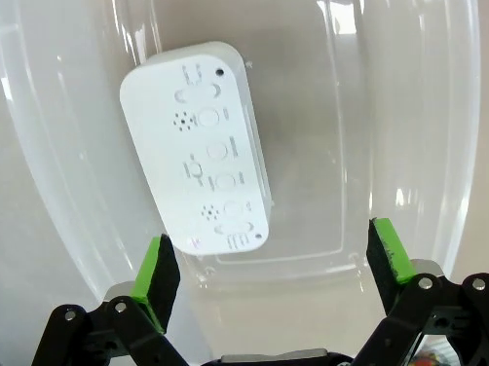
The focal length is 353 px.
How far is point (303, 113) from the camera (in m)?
0.25
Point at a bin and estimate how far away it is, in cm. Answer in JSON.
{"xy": [428, 93], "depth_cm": 23.5}
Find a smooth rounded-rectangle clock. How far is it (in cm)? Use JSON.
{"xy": [197, 149], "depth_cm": 20.2}
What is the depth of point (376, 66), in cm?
22.9
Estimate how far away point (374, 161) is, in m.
0.26
